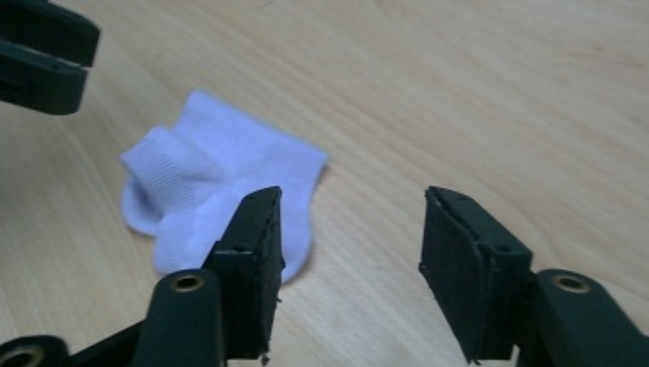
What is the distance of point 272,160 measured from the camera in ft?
0.656

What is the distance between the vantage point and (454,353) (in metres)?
0.149

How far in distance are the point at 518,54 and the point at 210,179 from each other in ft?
0.713

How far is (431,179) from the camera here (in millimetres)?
201

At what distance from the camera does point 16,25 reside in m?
0.177

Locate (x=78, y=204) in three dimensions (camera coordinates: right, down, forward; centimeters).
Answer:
(-13.4, 1.2, 20.7)

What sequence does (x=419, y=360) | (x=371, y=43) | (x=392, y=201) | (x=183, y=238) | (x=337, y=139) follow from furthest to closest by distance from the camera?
(x=371, y=43)
(x=337, y=139)
(x=392, y=201)
(x=183, y=238)
(x=419, y=360)

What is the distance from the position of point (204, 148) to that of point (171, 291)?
138 mm

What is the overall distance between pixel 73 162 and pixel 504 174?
244 mm

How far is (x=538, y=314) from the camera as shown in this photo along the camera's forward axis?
0.213 feet

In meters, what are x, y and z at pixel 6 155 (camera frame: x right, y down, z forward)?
(-0.197, -0.018, 0.235)

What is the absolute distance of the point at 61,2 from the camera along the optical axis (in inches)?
14.08

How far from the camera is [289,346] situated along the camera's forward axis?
15.4 cm

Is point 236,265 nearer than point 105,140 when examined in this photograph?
Yes

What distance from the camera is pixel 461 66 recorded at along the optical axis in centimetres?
25.7

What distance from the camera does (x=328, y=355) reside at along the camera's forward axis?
5.95 inches

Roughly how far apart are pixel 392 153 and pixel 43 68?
0.166 m

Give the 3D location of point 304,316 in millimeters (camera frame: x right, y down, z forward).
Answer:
(-9, 56, 161)

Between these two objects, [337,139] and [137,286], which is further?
[337,139]

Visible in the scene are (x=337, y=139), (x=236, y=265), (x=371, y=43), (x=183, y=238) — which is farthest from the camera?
(x=371, y=43)

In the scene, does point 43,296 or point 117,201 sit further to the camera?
point 117,201

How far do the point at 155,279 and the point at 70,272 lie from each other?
4.4 cm

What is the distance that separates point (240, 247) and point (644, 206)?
0.656 feet
